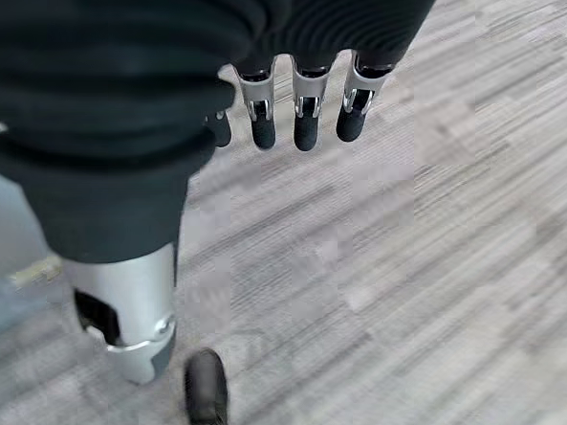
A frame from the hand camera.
Estimate the camera's range to the point at (320, 12). Give it in cm. Depth: 7.6 cm.
i need the depth for the point at (143, 413)
Give it in cm. About 45.3 cm.
How far is the point at (275, 328) located from the point at (188, 368)? Give it in cm. Close to 15.4 cm.
